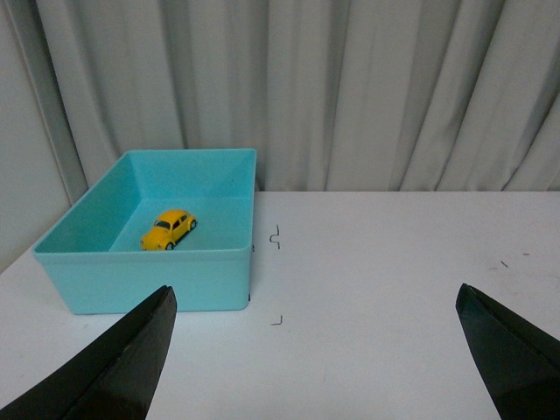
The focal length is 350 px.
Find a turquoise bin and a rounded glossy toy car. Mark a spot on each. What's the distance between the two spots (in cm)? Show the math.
Turquoise bin: pixel (74, 244), depth ≈ 43.6 cm
Rounded glossy toy car: pixel (173, 223), depth ≈ 51.5 cm
Gap in the image plane ≈ 10.4 cm
Depth gap = 51.5 - 43.6 = 7.9 cm
Total distance = √(gap in the image plane² + depth gap²) = √(10.4² + 7.9²) = 13.1 cm
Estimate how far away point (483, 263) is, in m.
0.52
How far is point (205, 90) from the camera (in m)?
0.56
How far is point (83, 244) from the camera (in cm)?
45.7
